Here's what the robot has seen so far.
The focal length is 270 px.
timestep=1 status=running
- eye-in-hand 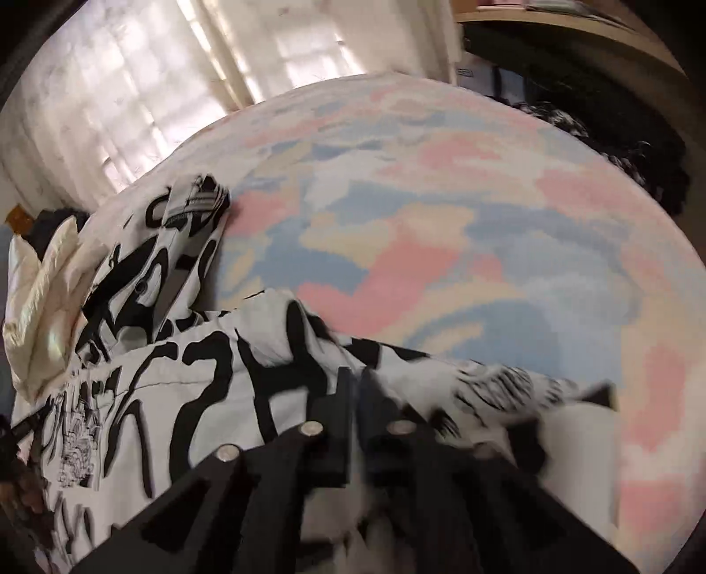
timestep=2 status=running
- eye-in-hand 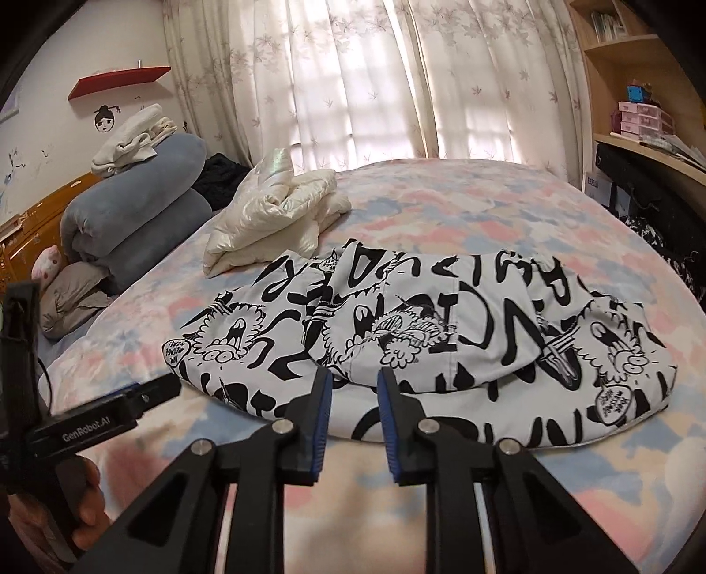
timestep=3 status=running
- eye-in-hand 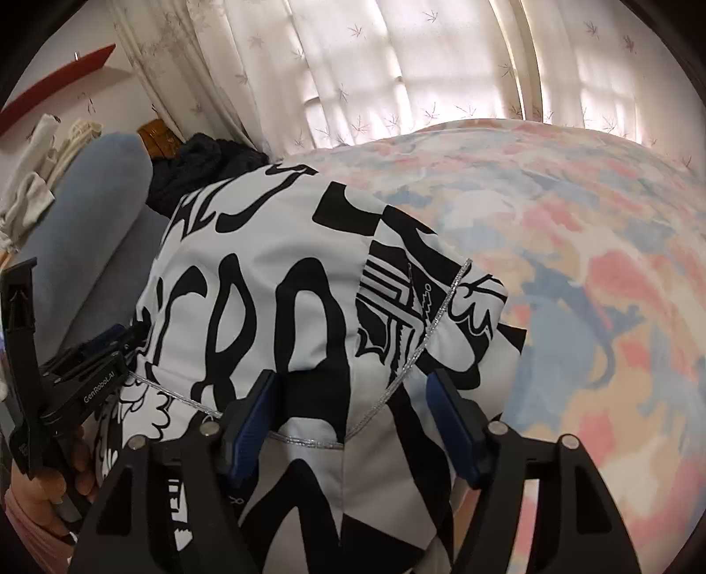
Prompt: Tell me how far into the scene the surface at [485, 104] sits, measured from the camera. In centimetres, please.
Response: I'd estimate 62.2 cm.

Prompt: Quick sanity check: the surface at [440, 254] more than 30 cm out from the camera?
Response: No.

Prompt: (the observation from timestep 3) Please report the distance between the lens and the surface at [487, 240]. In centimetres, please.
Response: About 30.4 cm from the camera.

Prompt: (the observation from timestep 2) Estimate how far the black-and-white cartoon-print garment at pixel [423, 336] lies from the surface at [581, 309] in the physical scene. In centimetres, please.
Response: roughly 22.3 cm

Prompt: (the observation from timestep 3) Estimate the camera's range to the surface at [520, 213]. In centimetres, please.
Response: Around 31.6 cm.

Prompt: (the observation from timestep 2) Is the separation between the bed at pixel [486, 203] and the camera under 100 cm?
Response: Yes.

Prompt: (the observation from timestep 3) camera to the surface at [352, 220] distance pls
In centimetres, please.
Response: It's about 13.4 cm away.

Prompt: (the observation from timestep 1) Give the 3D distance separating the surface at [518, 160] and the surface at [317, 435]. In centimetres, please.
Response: Close to 30.1 cm.

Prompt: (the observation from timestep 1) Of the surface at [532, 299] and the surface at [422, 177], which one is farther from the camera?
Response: The more distant is the surface at [422, 177].

